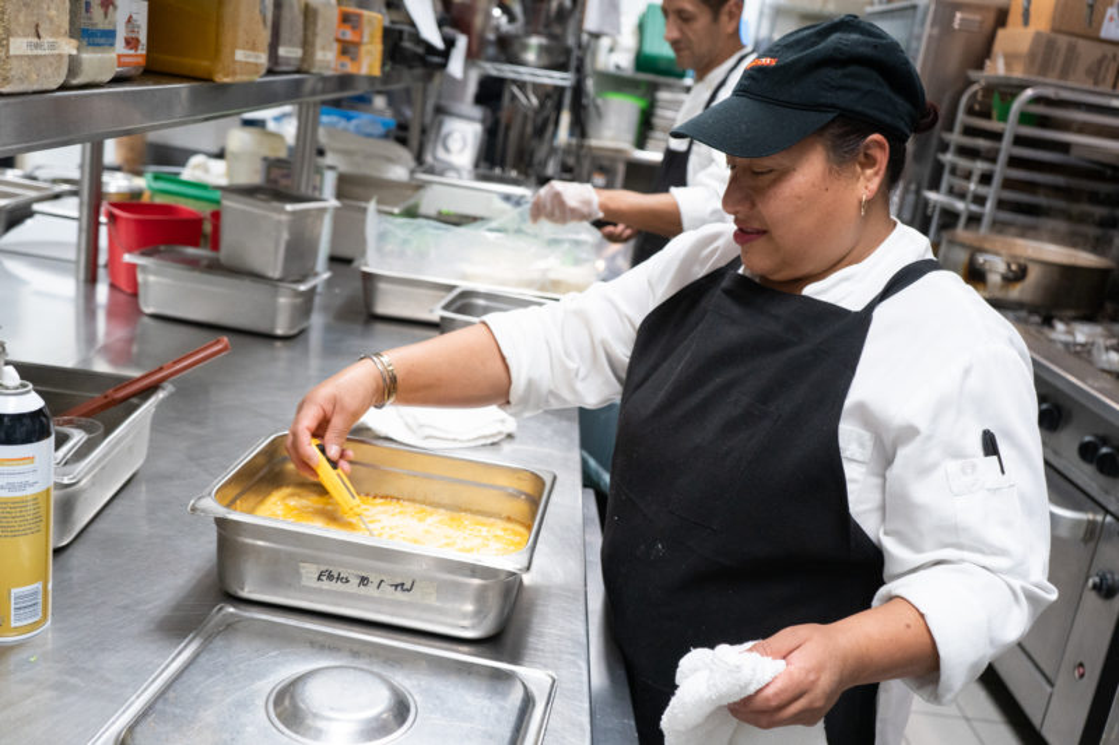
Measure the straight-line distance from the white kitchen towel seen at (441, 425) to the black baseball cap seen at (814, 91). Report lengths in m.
Straight line: 0.735 meters.
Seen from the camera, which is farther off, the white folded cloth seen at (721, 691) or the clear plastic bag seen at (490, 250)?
the clear plastic bag
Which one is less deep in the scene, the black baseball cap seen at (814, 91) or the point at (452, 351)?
The black baseball cap seen at (814, 91) is nearer.
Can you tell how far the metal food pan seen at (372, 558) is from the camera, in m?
1.378 meters.
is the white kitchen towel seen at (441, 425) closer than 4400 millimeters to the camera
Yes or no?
Yes.
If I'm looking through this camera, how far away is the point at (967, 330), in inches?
That's 54.7 inches.
